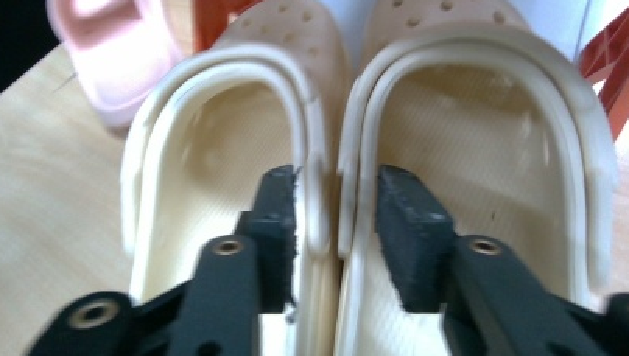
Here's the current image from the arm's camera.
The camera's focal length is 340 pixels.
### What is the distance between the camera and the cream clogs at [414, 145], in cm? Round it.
13 centimeters.

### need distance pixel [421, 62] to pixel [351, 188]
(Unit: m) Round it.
0.04 meters.

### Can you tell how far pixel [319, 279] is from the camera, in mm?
101 millimeters.

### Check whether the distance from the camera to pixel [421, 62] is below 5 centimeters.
Nope.

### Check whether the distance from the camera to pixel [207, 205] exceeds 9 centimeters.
Yep.

